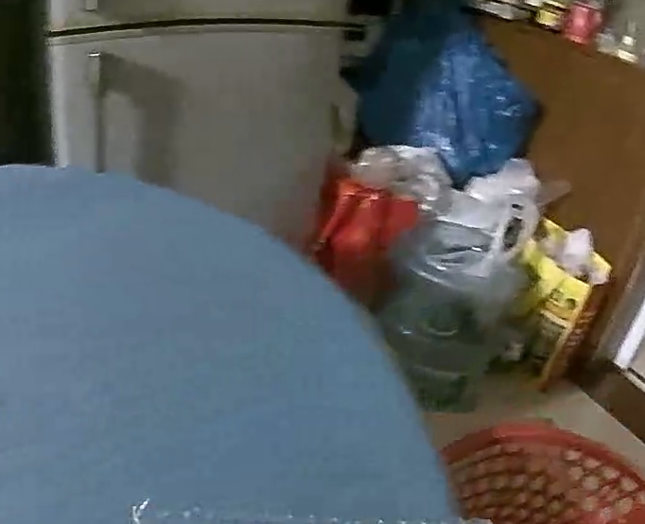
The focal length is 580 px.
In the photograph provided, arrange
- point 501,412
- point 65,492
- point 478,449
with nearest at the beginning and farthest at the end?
point 65,492 < point 478,449 < point 501,412

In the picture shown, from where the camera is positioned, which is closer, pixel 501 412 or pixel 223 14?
pixel 223 14

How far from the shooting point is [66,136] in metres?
0.795

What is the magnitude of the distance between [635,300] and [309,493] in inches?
52.54

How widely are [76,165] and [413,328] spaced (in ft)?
2.144

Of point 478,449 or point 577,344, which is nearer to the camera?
point 478,449

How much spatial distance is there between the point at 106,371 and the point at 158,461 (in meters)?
0.076

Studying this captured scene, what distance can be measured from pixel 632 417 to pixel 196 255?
130.7 centimetres

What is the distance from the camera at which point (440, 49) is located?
1.322 metres

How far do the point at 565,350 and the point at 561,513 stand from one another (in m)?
0.927

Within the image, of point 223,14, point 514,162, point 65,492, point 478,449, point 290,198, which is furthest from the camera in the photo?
point 514,162

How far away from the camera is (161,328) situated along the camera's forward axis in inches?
13.82

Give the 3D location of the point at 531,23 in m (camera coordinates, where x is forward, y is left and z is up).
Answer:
(1.324, -0.517, 0.634)

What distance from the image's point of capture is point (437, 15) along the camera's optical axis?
133.0 cm

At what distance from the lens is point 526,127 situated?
1327 mm

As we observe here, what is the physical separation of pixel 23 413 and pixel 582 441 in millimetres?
378

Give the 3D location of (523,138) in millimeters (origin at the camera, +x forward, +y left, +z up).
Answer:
(1342, -480, 321)

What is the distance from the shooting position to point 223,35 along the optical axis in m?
0.864

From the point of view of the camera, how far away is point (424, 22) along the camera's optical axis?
1350mm

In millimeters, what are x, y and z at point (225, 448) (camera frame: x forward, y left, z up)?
(273, 48, -91)

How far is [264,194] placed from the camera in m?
1.075

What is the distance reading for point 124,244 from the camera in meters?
0.441

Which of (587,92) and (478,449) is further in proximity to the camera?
(587,92)
